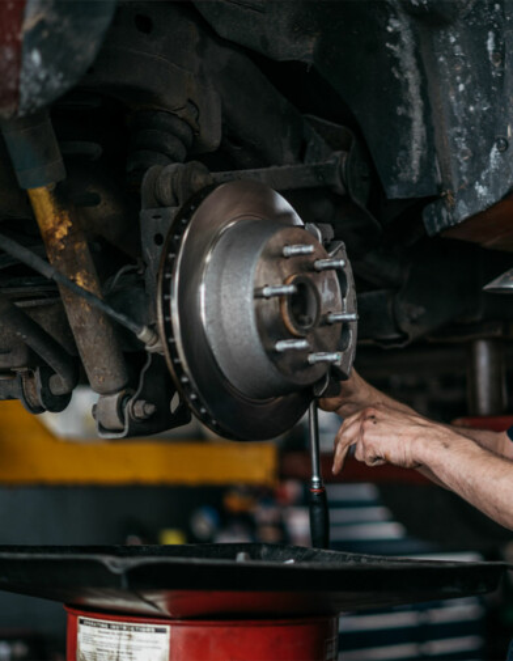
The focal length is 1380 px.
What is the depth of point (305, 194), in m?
2.033
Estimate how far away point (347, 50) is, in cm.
194.2
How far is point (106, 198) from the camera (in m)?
1.873
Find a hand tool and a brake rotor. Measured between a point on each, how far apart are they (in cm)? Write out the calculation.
Hand tool: at (317, 487), depth ≈ 187.9 cm
Brake rotor: at (253, 309), depth ≈ 165.8 cm
Difference in the image plane ≈ 25.5 cm
Depth difference = 187.9 - 165.8 = 22.1 cm
Total distance = √(difference in the image plane² + depth difference²) = √(25.5² + 22.1²) = 33.7 cm
